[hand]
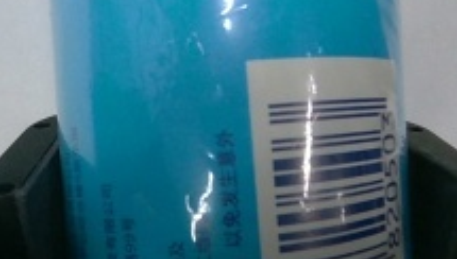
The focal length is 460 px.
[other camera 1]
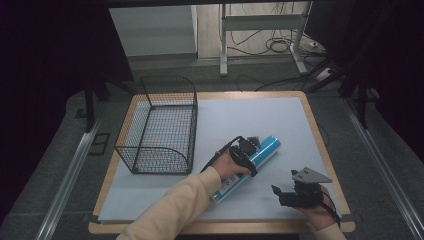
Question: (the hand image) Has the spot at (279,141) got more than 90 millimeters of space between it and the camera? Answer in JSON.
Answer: {"answer": false}

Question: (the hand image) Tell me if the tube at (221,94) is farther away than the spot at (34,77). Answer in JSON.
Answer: {"answer": false}

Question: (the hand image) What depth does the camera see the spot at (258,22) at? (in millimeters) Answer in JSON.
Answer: {"answer_mm": 56}

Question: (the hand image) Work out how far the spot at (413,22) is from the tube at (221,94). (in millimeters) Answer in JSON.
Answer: {"answer_mm": 89}

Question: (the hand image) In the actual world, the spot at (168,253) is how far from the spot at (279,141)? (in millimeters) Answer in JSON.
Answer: {"answer_mm": 19}

